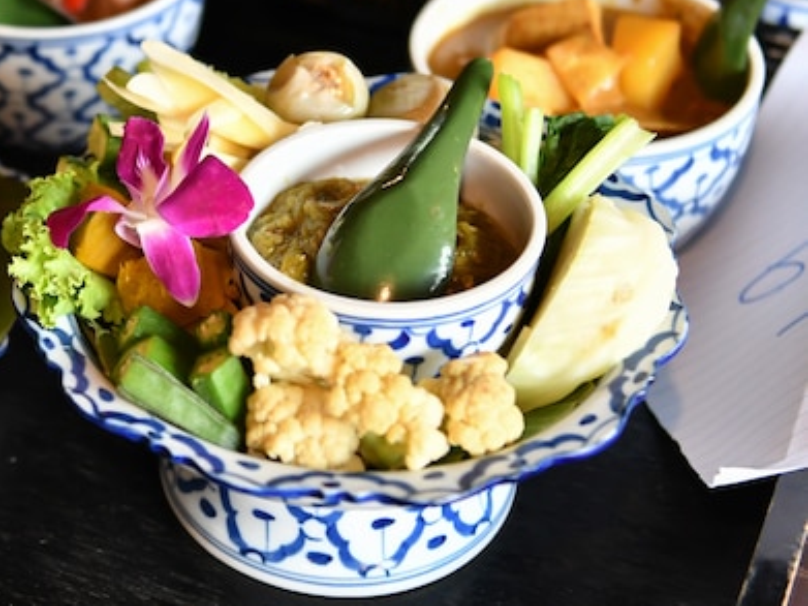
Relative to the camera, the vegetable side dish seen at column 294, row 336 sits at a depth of 0.614 metres.
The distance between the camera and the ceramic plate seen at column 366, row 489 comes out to 0.604 metres.
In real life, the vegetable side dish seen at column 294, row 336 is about 0.190 metres long.
